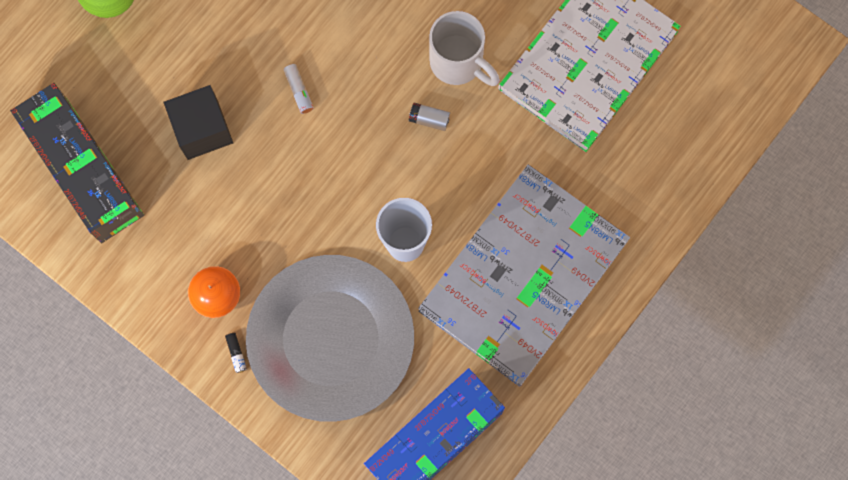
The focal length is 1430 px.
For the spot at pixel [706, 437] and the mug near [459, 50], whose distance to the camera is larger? The spot at pixel [706, 437].
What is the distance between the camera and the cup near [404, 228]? 1.85 meters.
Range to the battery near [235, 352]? 1.80 meters.
